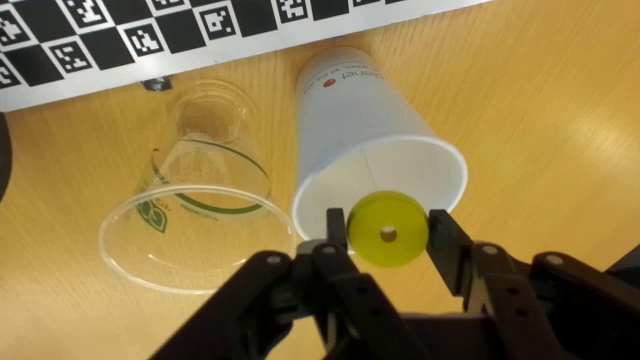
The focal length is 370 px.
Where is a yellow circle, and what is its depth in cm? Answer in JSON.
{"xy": [388, 250], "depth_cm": 16.2}
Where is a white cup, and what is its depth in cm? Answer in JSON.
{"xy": [344, 104], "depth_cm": 17.9}
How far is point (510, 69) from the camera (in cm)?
26.6
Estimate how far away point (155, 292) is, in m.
0.41
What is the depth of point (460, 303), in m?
0.56
